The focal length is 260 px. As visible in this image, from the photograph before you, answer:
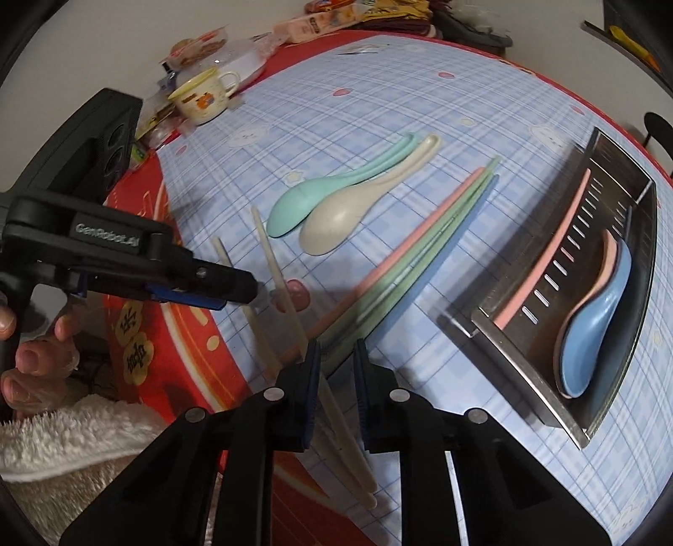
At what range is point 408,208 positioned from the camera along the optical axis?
179mm

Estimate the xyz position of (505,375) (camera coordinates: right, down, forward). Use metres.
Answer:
(0.096, 0.054, 0.115)

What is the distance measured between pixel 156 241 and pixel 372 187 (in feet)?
0.487

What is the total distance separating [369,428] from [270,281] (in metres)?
0.132

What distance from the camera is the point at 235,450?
53mm

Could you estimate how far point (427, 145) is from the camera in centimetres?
19.2

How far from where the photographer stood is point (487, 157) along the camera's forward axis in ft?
0.601

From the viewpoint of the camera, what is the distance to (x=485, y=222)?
0.159 metres

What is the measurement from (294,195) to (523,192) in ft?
0.608

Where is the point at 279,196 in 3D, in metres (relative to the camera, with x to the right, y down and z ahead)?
(-0.049, -0.073, 0.216)

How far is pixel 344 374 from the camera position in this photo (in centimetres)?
14.1

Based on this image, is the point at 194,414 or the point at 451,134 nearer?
the point at 194,414

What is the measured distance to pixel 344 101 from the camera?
0.888 ft

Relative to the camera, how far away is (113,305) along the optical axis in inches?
8.82

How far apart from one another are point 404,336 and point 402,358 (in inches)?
0.50

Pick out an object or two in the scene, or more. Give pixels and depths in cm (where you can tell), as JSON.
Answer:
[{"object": "beige spoon", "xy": [336, 222], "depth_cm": 17.0}, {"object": "yellow-rimmed mug", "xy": [202, 98], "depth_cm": 30.7}, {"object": "blue spoon", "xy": [593, 336]}, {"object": "metal tray", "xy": [504, 331]}, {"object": "white fluffy cloth", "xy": [63, 428]}, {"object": "pink chopstick", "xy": [547, 256], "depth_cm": 13.2}]

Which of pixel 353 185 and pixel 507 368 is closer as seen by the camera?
pixel 507 368

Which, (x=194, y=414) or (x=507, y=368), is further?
(x=507, y=368)
